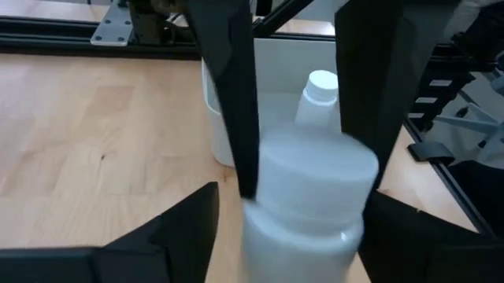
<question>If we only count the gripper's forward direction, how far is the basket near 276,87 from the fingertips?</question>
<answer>0.262 m</answer>
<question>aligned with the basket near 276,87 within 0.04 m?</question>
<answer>yes</answer>
